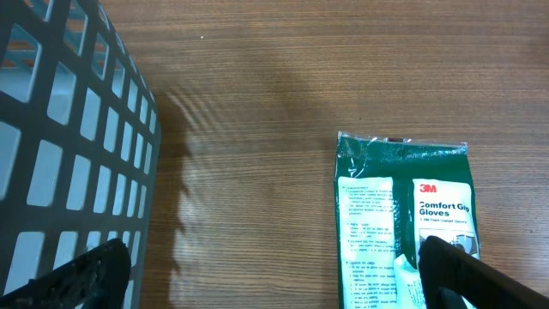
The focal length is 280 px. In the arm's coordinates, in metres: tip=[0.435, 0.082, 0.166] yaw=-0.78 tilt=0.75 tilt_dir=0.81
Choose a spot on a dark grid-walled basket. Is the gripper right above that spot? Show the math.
Dark grid-walled basket: pixel (81, 125)
Where the gripper would land: (277, 243)
Gap right in the image ≈ -0.102 m
Gap up in the image ≈ 0.060 m
Image right, in the arm's axes = (cos(yaw), sin(yaw)) = (cos(-0.78), sin(-0.78)) = (0.711, -0.703)
Image up, in the arm's axes = (-sin(yaw), cos(yaw)) = (0.703, 0.711)
Move = gap right × image right + gap up × image up = -0.102 × (0.711, -0.703) + 0.060 × (0.703, 0.711) = (-0.030, 0.114) m
Goal = tip + move = (0.435, 0.082) + (-0.030, 0.114) = (0.405, 0.196) m
Length of the move = √((-0.030)² + 0.114²) = 0.118 m
Lined up (within 0.02 m)? 0.118 ≥ 0.02, so no
